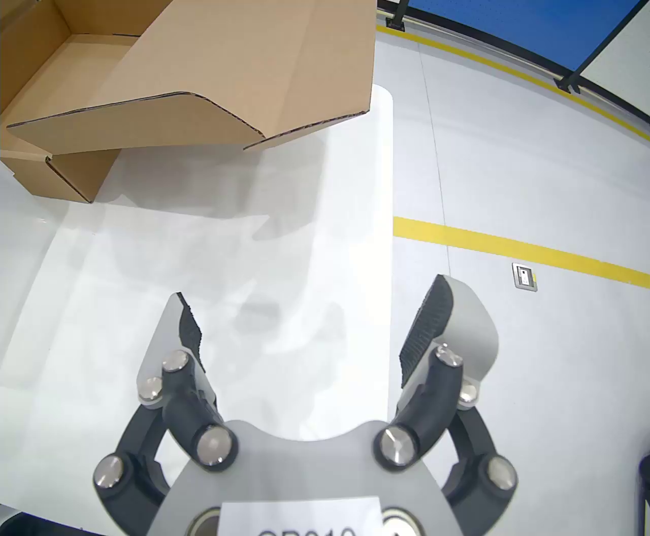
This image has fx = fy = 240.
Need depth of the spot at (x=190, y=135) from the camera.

Approx. 149 mm.

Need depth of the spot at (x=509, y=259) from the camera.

Approx. 955 mm.

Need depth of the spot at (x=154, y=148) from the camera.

Approx. 247 mm.

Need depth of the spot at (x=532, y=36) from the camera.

Approx. 1313 mm.

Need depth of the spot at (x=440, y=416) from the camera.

Approx. 64 mm.

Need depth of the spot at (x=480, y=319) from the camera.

Approx. 81 mm.

